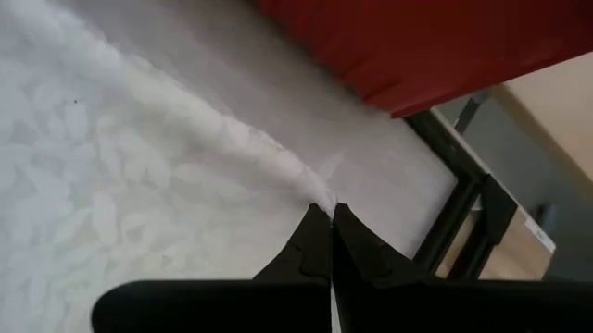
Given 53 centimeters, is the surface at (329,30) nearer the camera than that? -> yep
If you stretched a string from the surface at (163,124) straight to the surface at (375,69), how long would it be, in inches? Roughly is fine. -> Taking depth into account, the surface at (163,124) and the surface at (375,69) are 7 inches apart.
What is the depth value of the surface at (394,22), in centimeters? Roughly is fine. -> The depth of the surface at (394,22) is 19 centimeters.
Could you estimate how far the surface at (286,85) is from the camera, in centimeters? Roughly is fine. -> The camera sees the surface at (286,85) at a depth of 29 centimeters.
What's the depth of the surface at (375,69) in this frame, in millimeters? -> The distance from the camera to the surface at (375,69) is 241 millimeters.
